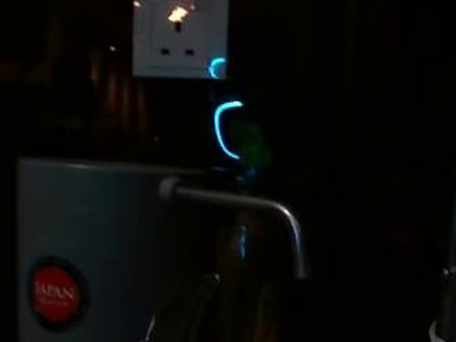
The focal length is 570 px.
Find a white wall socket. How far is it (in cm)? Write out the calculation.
Pixel: (179, 13)
Opposite edges: (134, 28), (227, 30)
Apparent size = √((227 − 134)² + (30 − 28)²) = 93 px
Real size ≈ 8.0 cm
Distance = focal length × real size / apparent size = 570 × 8.0 / 93 = 49.0 cm
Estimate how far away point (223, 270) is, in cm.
41.3
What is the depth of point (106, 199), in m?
0.35
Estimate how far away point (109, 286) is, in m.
0.35
